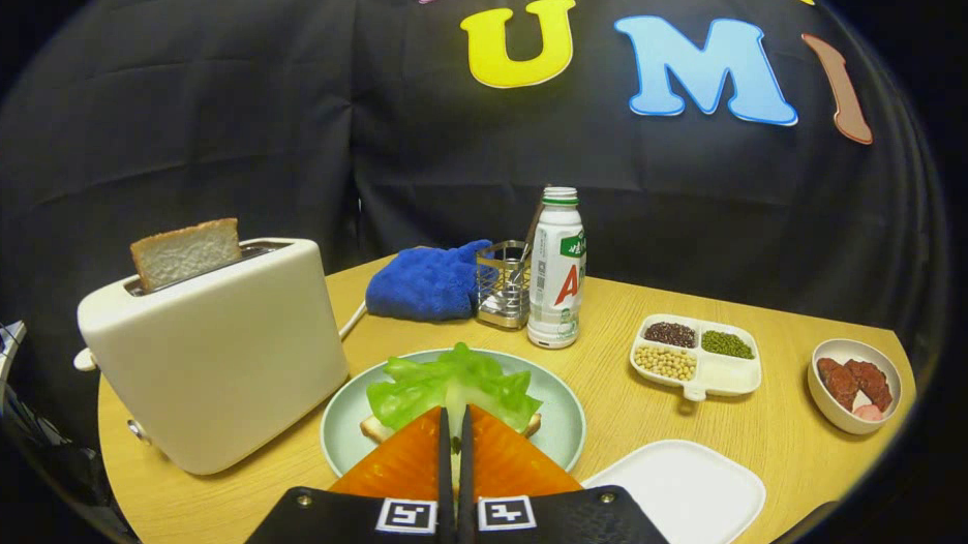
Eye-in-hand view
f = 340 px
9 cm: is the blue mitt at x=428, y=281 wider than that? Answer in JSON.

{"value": true}

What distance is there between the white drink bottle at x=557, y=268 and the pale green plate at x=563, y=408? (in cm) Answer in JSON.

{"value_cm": 16.8}

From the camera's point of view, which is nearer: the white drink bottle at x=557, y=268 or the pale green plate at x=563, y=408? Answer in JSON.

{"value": "pale green plate"}

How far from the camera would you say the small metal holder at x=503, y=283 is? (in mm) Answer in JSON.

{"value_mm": 438}

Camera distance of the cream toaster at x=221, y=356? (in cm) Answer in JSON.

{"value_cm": 18.6}

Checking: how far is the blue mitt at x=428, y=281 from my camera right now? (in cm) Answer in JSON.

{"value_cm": 46.7}

